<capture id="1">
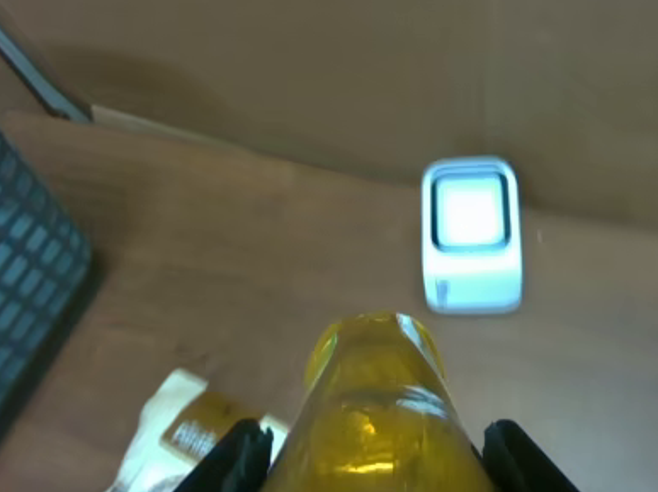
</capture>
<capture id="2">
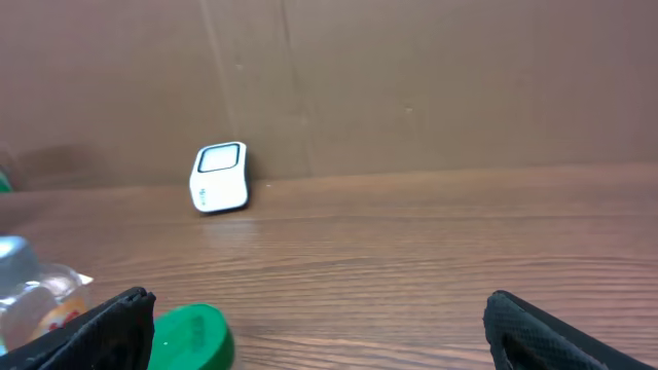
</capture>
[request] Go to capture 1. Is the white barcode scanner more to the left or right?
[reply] Right
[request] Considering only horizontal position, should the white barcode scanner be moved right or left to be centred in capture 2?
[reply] Right
